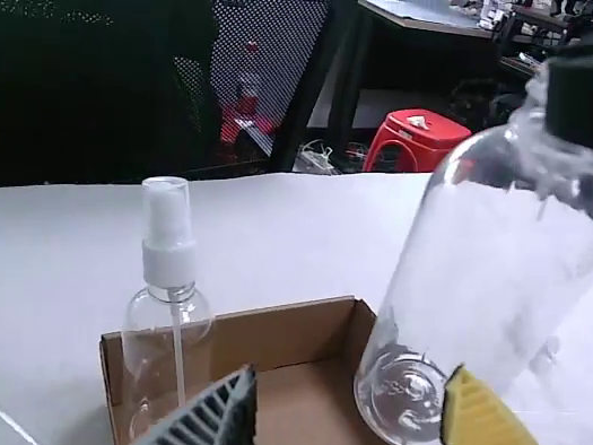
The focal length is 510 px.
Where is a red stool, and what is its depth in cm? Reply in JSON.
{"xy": [426, 136], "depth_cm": 195.9}
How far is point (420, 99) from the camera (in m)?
2.646
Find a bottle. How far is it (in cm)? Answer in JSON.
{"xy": [167, 328], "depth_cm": 23.1}
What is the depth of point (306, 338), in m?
0.340
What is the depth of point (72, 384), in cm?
32.2
